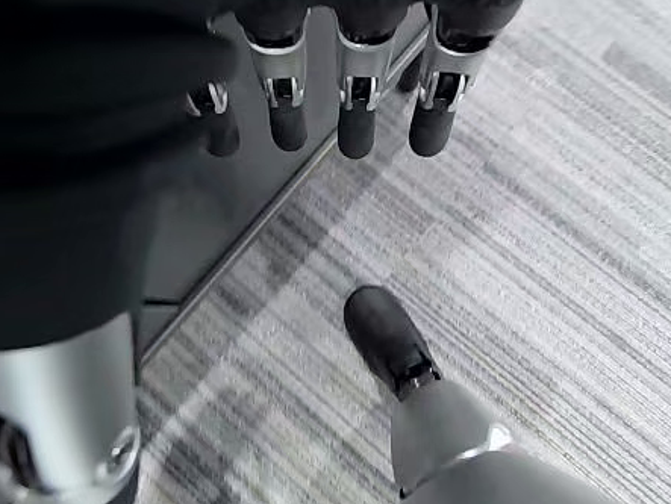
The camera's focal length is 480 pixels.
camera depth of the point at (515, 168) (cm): 59.2
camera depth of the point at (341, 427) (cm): 55.0
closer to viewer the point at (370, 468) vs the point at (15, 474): point at (15, 474)
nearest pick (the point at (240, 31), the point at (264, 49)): point at (264, 49)
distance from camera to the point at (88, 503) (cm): 9.5
